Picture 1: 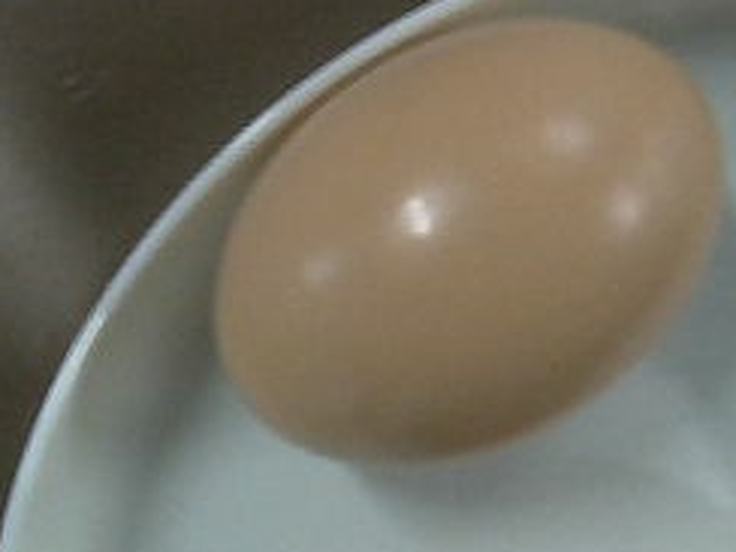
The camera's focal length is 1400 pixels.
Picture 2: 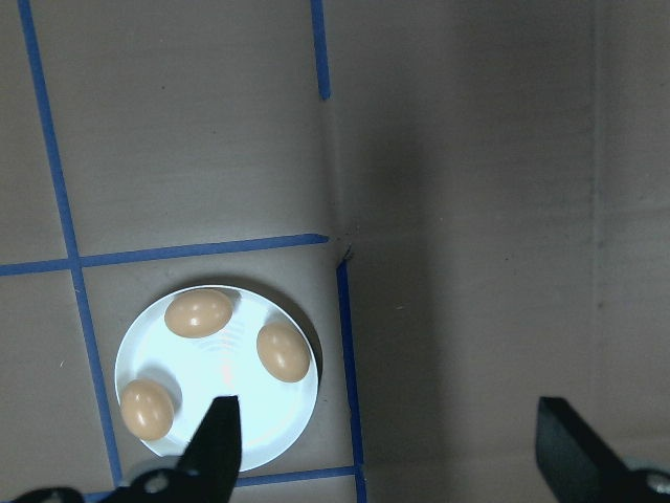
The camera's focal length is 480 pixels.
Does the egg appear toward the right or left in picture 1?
Right.

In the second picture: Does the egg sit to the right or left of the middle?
Left.

